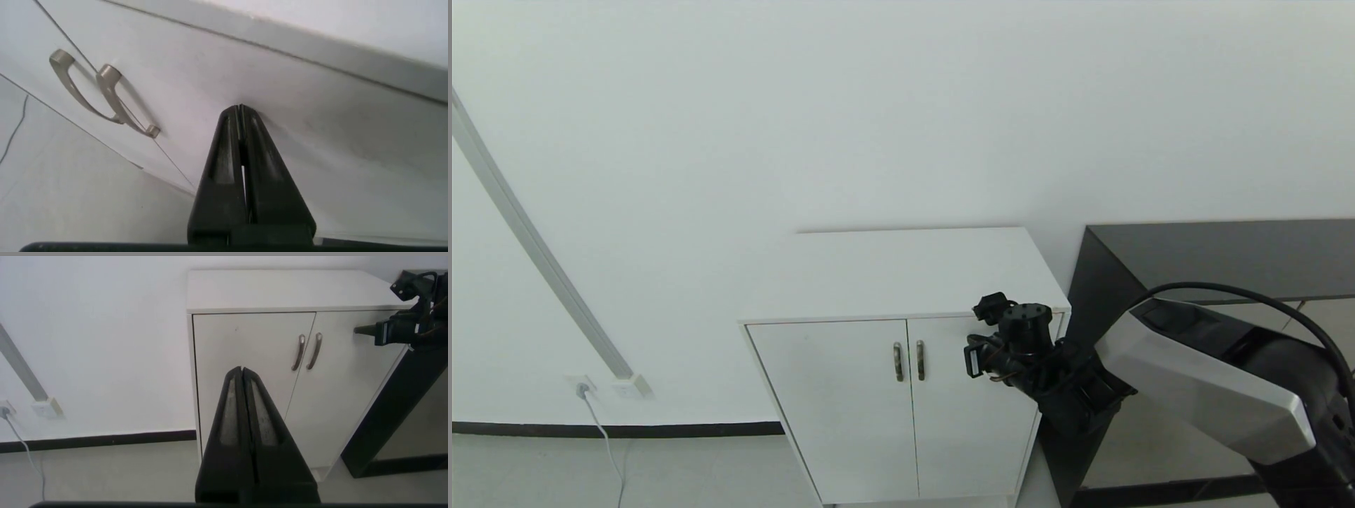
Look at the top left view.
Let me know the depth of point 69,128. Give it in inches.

approx. 37.8 in

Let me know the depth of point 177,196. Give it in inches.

approx. 34.1 in

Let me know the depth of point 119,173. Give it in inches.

approx. 35.3 in

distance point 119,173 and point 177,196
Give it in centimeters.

approx. 24.9 cm

